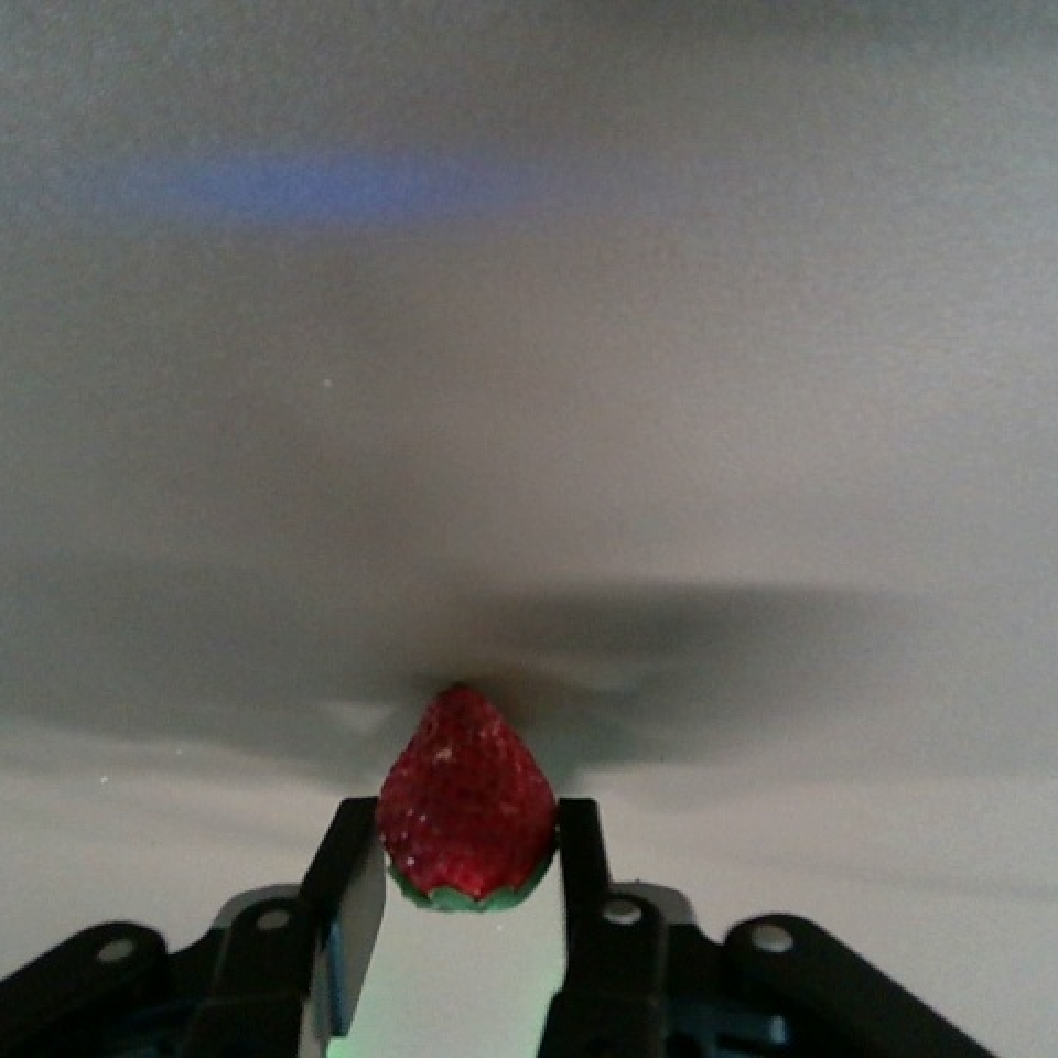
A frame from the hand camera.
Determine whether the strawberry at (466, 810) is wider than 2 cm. Yes.
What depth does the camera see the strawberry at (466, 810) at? I'd say 13.6 cm.
